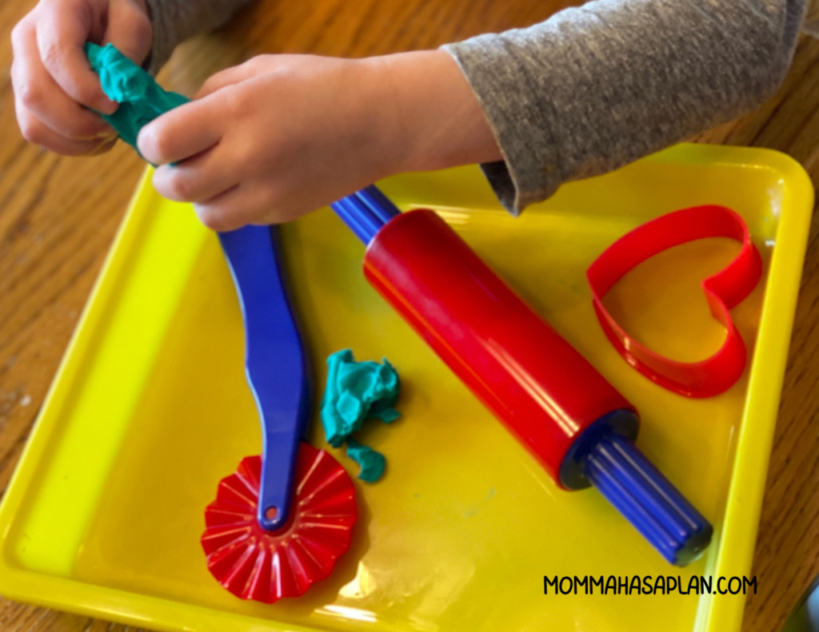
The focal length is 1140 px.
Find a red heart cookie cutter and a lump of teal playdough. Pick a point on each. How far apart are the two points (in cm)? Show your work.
Red heart cookie cutter: at (713, 290), depth ~ 42.9 cm
Lump of teal playdough: at (359, 406), depth ~ 43.4 cm
Offset in the image plane ~ 14.0 cm
Depth offset = 43.4 - 42.9 = 0.5 cm
Distance = sqrt(offset in the image plane**2 + depth offset**2) = sqrt(14.0**2 + 0.5**2) = 14.0 cm
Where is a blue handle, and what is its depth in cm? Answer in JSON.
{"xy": [270, 363], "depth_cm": 45.1}
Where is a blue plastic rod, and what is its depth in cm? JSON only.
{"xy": [647, 500], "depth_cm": 39.2}
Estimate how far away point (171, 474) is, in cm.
45.2
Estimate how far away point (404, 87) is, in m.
0.41
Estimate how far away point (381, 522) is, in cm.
42.6
